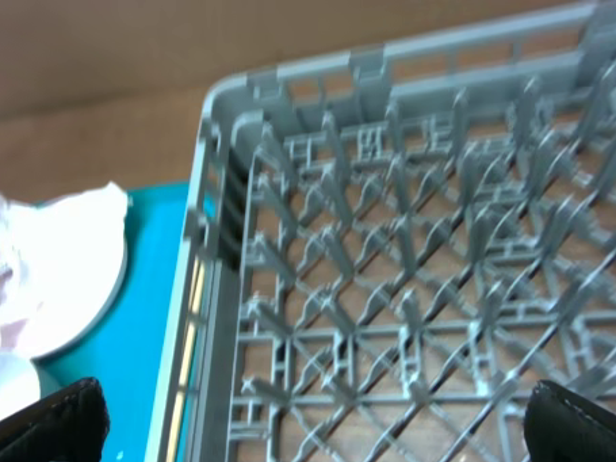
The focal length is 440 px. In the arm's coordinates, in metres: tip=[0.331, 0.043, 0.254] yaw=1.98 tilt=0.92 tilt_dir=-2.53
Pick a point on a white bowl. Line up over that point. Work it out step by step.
White bowl: at (0, 384)
Going straight down, the gripper lands at: (402, 446)
Error right in the image: about -0.370 m
Error up in the image: about 0.051 m
Image right, in the arm's axes = (cos(yaw), sin(yaw)) = (cos(1.98), sin(1.98)) = (-0.398, 0.917)
Image up, in the arm's axes = (-sin(yaw), cos(yaw)) = (-0.917, -0.398)
Move = error right * image right + error up * image up = -0.370 * (-0.398, 0.917) + 0.051 * (-0.917, -0.398) = (0.100, -0.360) m
Target = tip + move = (0.331, 0.043) + (0.100, -0.360) = (0.431, -0.317) m
Length of the move = sqrt(0.100^2 + (-0.360)^2) = 0.374 m
Lined up already (within 0.02 m)? 0.374 >= 0.02, so no
